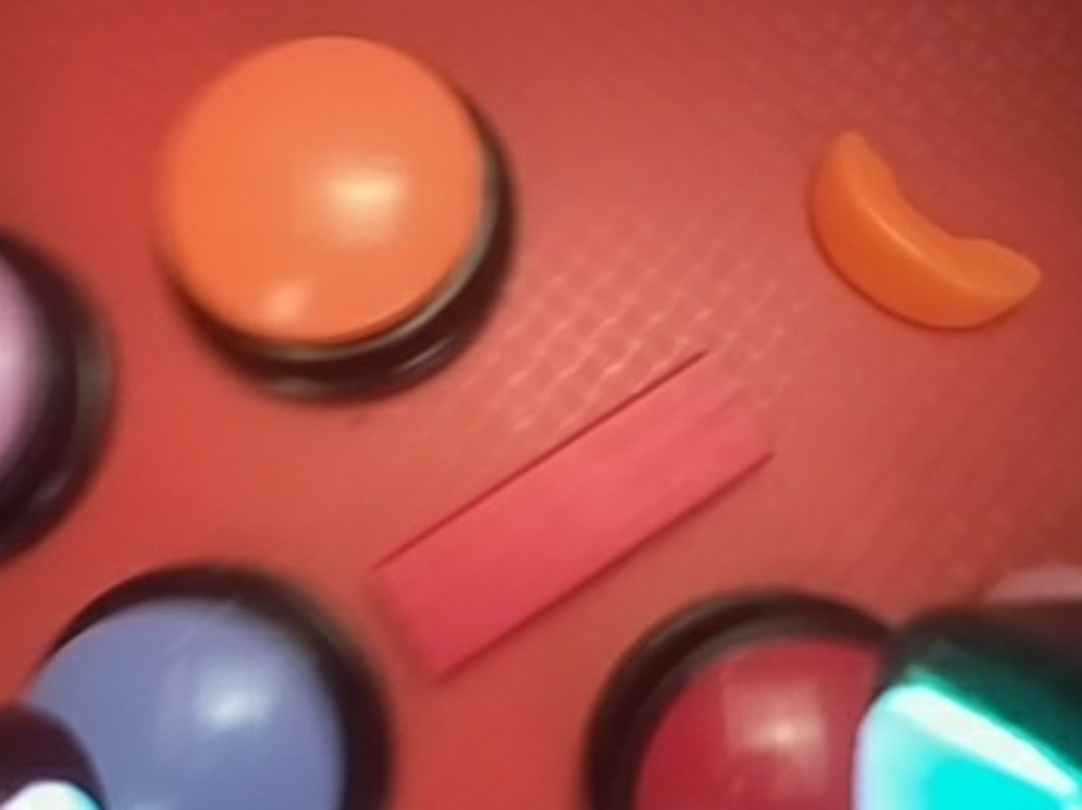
The width across the orange button works out to 7.5 cm.
